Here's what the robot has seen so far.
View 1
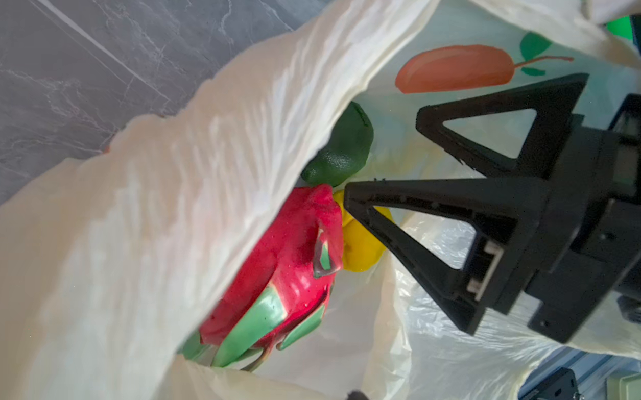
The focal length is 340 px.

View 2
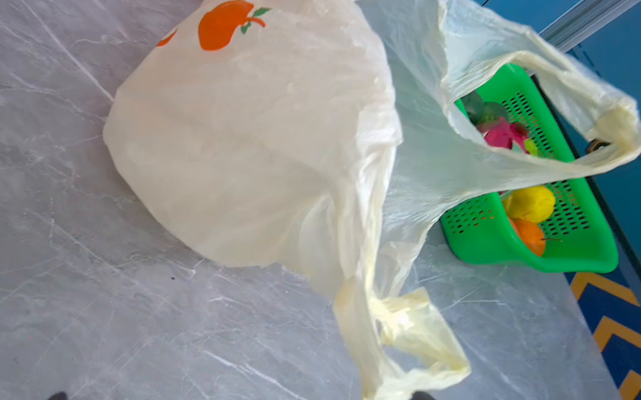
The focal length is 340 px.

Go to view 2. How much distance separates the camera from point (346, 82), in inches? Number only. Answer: 6.7
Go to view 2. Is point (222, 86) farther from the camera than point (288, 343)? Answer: No
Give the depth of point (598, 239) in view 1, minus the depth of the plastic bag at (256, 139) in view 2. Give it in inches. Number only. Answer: -1.8
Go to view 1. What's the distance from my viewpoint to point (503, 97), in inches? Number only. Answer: 8.8
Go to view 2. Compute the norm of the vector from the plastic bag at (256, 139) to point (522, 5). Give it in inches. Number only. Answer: 29.6
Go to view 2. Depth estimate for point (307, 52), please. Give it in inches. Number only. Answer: 7.2
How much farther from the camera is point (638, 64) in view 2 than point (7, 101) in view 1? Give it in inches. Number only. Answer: 21.9
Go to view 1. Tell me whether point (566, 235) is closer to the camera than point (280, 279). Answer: Yes
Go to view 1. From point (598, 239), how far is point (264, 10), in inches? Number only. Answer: 12.1
